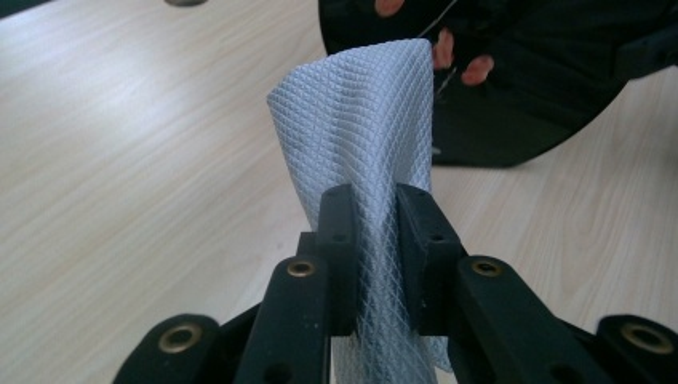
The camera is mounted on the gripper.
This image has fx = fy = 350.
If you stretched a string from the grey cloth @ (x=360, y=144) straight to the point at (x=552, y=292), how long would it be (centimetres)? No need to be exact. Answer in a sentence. A straight line from the grey cloth @ (x=360, y=144) to the point at (x=552, y=292) would be 19 centimeters long.
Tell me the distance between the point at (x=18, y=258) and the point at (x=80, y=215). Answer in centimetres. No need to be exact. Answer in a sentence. The point at (x=18, y=258) and the point at (x=80, y=215) are 4 centimeters apart.
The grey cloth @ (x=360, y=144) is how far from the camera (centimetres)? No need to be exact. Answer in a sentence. The grey cloth @ (x=360, y=144) has a depth from the camera of 10 centimeters.
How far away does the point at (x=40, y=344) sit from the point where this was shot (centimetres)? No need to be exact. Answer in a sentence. The estimated depth of the point at (x=40, y=344) from the camera is 18 centimeters.
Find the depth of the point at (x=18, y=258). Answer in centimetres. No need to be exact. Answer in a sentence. The camera depth at the point at (x=18, y=258) is 20 centimeters.
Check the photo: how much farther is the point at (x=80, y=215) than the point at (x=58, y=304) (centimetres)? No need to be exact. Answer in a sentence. Along the optical axis, the point at (x=80, y=215) is offset behind the point at (x=58, y=304) by 3 centimeters.
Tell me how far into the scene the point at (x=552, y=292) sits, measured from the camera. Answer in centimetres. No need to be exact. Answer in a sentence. The point at (x=552, y=292) has a depth from the camera of 21 centimeters.
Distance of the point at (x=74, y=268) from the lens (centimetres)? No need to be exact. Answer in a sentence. The camera depth at the point at (x=74, y=268) is 20 centimeters.
